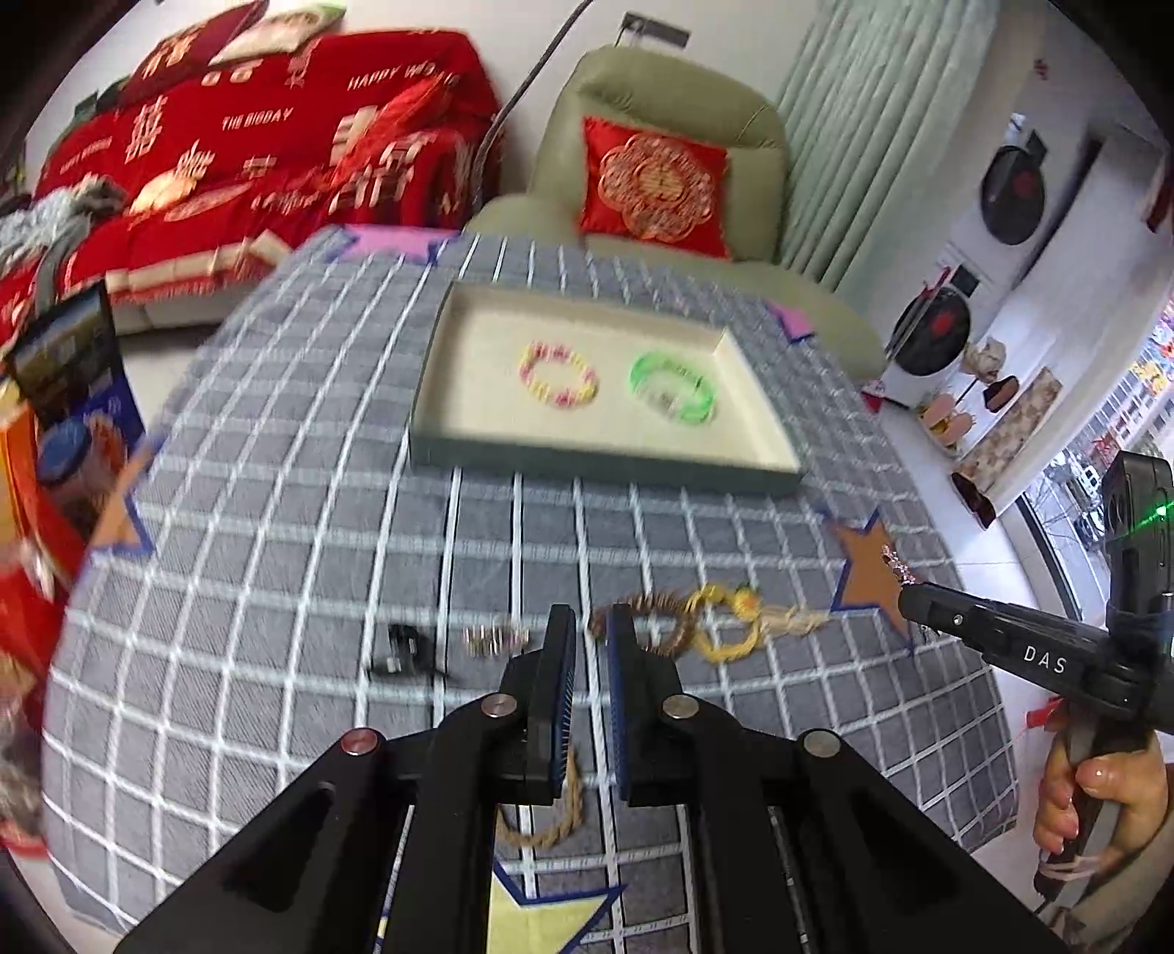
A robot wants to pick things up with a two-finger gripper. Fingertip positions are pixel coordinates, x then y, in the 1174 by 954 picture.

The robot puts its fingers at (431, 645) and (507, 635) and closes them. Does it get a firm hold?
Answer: No

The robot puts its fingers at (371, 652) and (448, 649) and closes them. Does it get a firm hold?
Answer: Yes

